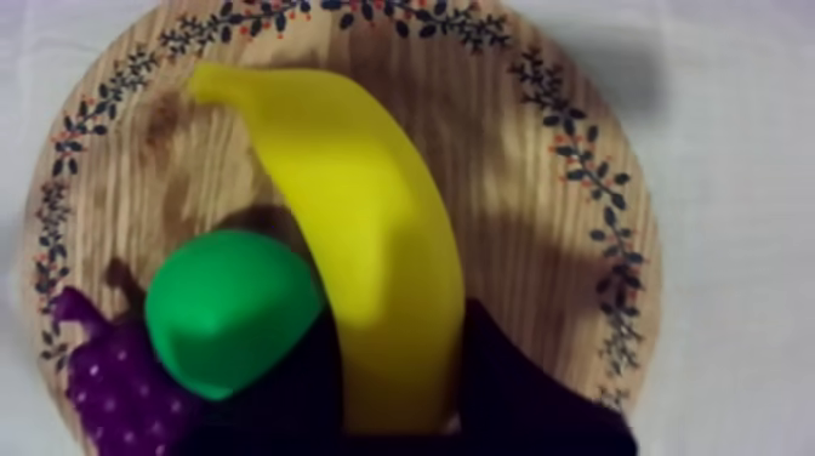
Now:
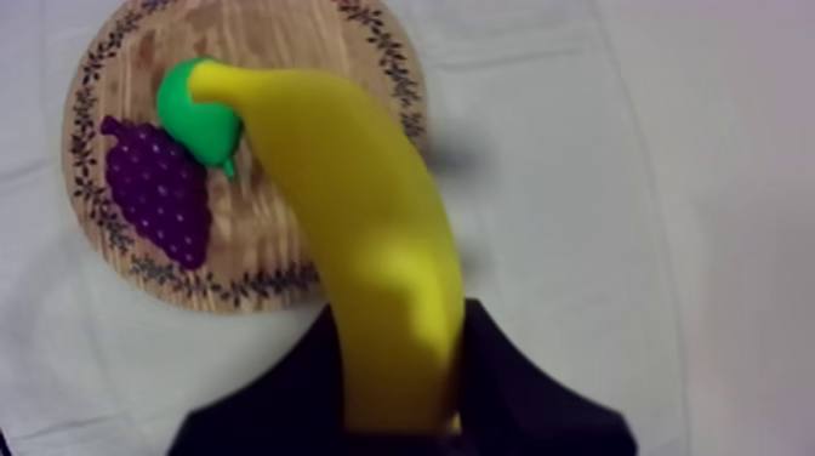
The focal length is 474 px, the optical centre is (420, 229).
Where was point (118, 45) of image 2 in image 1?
[110, 112]
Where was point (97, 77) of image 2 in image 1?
[74, 167]
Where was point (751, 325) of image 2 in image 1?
out of view
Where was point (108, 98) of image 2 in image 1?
[90, 214]
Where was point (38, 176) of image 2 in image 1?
out of view
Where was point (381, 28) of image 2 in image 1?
[625, 212]
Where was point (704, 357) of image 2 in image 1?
out of view
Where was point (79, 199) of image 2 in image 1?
[50, 367]
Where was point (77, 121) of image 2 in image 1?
[42, 241]
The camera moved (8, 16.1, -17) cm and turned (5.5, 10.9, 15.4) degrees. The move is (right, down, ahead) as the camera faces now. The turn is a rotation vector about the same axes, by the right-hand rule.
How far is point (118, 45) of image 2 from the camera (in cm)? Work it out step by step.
In image 1: (110, 112)
Lens distortion: too large to triangulate
Depth by eye: about 31.6 cm
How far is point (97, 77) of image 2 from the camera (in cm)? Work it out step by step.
In image 1: (74, 167)
Lens distortion: too large to triangulate
Depth by eye: about 31.0 cm
